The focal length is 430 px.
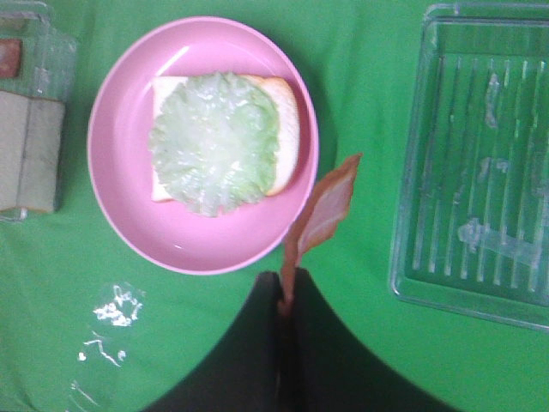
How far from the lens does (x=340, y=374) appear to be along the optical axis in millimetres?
70

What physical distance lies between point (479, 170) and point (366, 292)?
12.3 cm

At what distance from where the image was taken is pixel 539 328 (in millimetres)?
299

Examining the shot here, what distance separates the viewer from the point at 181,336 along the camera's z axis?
1.259 feet

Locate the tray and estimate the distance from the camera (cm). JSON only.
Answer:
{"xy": [480, 163], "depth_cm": 31.4}

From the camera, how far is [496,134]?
311 mm

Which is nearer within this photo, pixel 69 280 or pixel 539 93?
pixel 539 93

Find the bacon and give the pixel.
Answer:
(322, 215)

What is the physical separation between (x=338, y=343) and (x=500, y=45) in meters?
0.31

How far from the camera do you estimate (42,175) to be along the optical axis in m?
0.40

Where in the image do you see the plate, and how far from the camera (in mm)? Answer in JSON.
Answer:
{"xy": [111, 146], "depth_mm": 390}

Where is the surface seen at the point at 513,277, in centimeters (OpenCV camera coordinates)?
(16.8, 6.1, 30.6)

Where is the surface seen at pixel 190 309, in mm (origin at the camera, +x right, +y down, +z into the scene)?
(-74, 105, 381)

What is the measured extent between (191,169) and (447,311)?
0.738ft

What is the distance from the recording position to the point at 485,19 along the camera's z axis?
31.3 centimetres

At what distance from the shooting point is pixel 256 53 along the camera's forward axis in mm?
348

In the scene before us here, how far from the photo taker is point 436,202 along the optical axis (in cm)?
32.2

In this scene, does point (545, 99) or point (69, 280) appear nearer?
point (545, 99)

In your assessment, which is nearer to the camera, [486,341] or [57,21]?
[486,341]

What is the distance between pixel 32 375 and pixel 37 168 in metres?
0.21
